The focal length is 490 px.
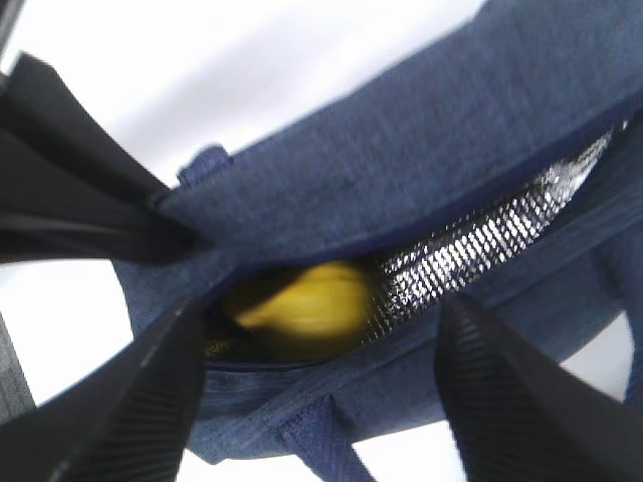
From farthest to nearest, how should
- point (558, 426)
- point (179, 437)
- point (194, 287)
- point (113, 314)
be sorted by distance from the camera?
point (113, 314) > point (194, 287) > point (179, 437) > point (558, 426)

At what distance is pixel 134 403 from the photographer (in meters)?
0.078

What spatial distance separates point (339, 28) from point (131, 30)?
21.2 cm

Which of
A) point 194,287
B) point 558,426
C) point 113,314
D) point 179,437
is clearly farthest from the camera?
point 113,314

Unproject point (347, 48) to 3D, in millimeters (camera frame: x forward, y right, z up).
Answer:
(423, 20, 149)

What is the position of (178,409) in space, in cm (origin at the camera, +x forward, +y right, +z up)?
(10.0, -2.9, -3.7)

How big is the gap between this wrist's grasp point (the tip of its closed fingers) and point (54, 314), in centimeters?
37.5

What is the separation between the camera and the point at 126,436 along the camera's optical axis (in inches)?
2.92

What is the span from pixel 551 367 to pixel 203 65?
438mm

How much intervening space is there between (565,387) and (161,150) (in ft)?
1.377

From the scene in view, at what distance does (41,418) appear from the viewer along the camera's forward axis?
70 mm

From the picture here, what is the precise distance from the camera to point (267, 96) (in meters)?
0.432

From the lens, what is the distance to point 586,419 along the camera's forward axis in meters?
0.069

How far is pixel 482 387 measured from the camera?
0.092m

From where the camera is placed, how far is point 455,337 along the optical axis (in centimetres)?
10.5

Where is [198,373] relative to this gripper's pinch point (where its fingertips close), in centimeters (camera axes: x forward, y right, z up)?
(-0.8, -2.7, -0.9)

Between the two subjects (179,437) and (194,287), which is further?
(194,287)

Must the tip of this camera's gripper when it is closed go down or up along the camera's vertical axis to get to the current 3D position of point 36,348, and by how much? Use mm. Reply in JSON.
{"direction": "down", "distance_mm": 79}

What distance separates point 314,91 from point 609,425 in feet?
1.255

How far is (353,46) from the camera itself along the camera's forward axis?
1.383ft

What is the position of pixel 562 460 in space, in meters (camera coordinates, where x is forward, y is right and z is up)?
(0.063, 0.030, -0.030)

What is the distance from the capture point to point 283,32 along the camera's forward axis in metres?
0.443

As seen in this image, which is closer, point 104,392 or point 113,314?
point 104,392

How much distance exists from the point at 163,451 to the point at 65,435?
3.0 cm

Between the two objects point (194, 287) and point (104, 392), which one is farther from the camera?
point (194, 287)

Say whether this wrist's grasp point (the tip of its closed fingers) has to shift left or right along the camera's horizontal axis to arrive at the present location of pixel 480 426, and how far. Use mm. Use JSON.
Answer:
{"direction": "right", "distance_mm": 30}

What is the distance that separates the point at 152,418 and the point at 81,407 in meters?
0.016
